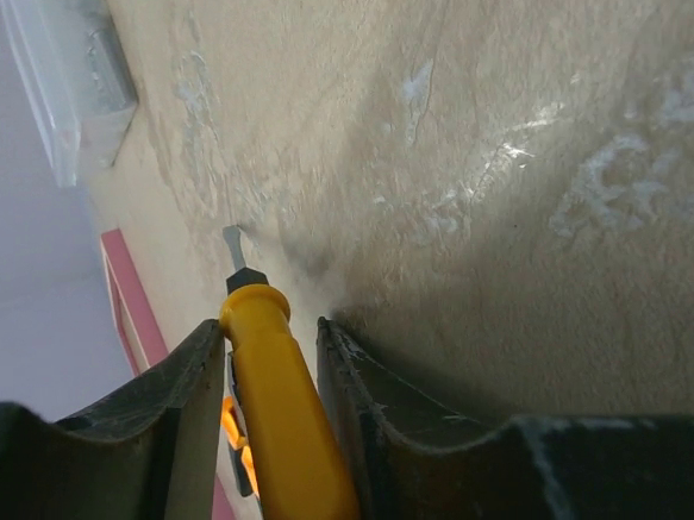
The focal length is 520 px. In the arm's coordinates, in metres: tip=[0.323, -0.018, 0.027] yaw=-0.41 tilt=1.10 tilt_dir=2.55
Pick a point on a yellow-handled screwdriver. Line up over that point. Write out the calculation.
Yellow-handled screwdriver: pixel (283, 401)
Going straight down, the gripper lands at: (319, 315)
Error right in the image ≈ 0.035 m, ignoring height (the point only appears left of the landing spot because of the viewpoint)
Error up in the image ≈ 0.022 m, ignoring height (the point only appears below the landing spot because of the viewpoint)
Image right, in the arm's axes = (cos(yaw), sin(yaw)) = (cos(-0.41), sin(-0.41)) = (0.917, -0.399)
Image up, in the arm's axes = (-sin(yaw), cos(yaw)) = (0.399, 0.917)
Move = error right * image right + error up * image up = 0.035 * (0.917, -0.399) + 0.022 * (0.399, 0.917) = (0.041, 0.006) m
New position = tip + move = (0.323, -0.018) + (0.041, 0.006) = (0.364, -0.012) m
Length of the move = sqrt(0.041^2 + 0.006^2) = 0.041 m
Lined up before the move (within 0.02 m)? 0.041 >= 0.02, so no
